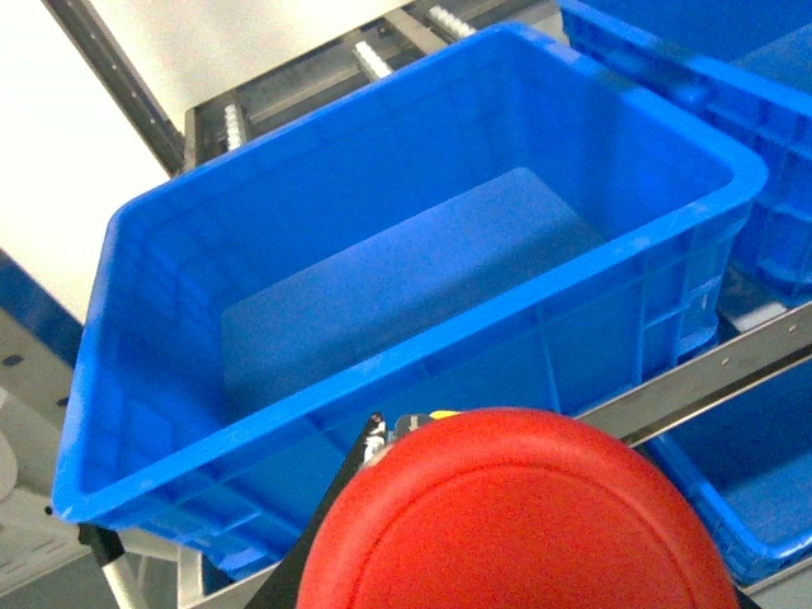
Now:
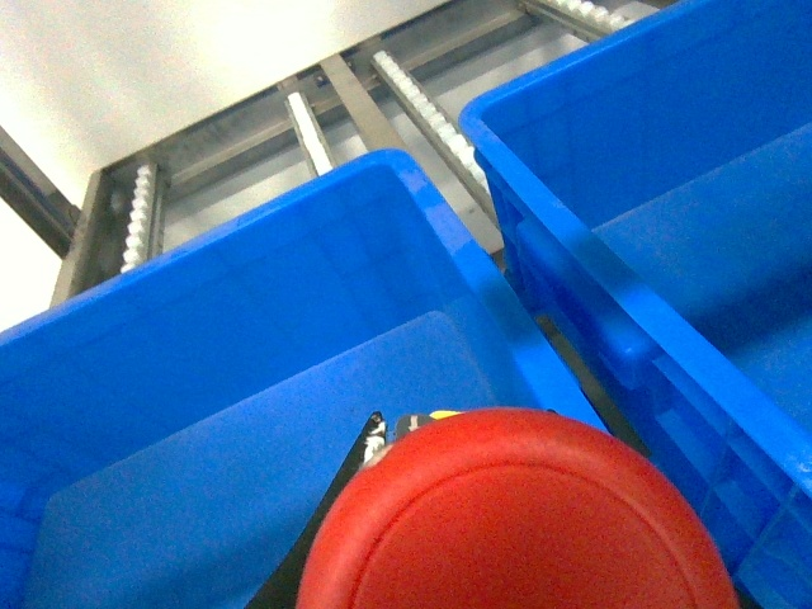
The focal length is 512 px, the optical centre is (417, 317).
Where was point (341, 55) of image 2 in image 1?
[402, 8]
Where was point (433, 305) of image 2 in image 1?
[519, 162]
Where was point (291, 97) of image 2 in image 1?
[358, 45]
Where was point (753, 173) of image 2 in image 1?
[762, 62]
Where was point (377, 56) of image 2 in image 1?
[433, 10]
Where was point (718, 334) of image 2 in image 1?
hidden
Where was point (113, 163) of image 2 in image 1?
[203, 102]
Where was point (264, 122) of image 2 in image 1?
[333, 68]
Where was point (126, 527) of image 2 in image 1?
[291, 322]
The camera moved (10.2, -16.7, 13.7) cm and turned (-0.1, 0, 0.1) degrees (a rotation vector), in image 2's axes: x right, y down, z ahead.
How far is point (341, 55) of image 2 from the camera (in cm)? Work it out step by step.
Match in image 1: (402, 8)
Lens distortion: small
With the camera's turn undone = (402, 8) rotated by (0.1, 0, -0.1) degrees = (401, 7)
Shift in x = 401 - 341 = 60 px
Pixels from centre = 401 - 417 = -16 px
Depth = (focal length · move right - pixels from centre · move ahead) / shift = (512 · 10.2 - (-16) · 13.7) / 60 = (5222.4 - (-219.2)) / 60 = 5441.6 / 60 = 90.7 cm
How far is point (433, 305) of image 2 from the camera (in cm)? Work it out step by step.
Match in image 1: (519, 162)
Lens distortion: small
With the camera's turn undone = (519, 162) rotated by (0.1, 0, -0.1) degrees = (519, 161)
Shift in y = 161 - 305 = -144 px
Pixels from centre = 161 - 317 = -156 px
Depth = (focal length · move down - pixels from centre · move ahead) / shift = (512 · (-16.7) - (-156) · 13.7) / (-144) = (-8550.4 - (-2137.2)) / (-144) = -6413.2 / (-144) = 44.5 cm
